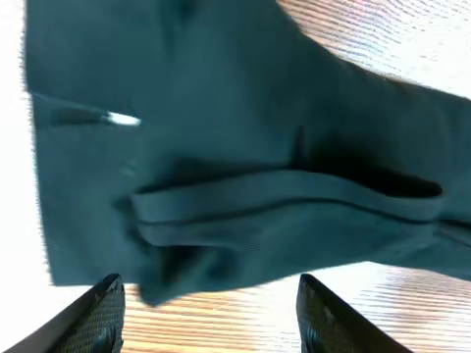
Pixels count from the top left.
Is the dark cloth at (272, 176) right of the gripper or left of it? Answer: Pretty sure it's right.
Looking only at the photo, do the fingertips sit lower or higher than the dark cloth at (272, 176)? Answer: The fingertips are lower in the photo.
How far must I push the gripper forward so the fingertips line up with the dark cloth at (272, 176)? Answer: That'd be 9.4 cm.
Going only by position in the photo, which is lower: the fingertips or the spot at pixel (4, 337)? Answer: The spot at pixel (4, 337) is lower in the photo.
